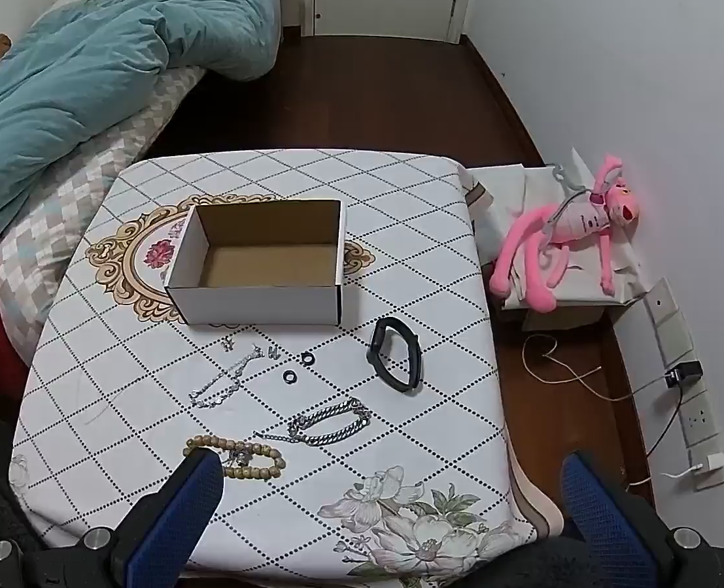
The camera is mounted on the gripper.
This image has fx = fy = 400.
Prompt: Is the point at (205, 244) further away from the camera than the point at (648, 93)?
Response: No.

Prompt: Is the point at (670, 413) further away from the camera than the point at (185, 313)?
Response: Yes.

Prompt: Is the point at (717, 167) further away from the camera than the point at (438, 353)?
Response: Yes.

Prompt: How far is the point at (273, 277) from where the picture was taken?
Response: 46.3 centimetres.

Prompt: Between the point at (205, 244) and the point at (185, 313), how far is it?
Response: 10.6 centimetres.

Prompt: Using depth, how far is the point at (670, 413) from the point at (438, 353)?
Response: 61.2 centimetres.

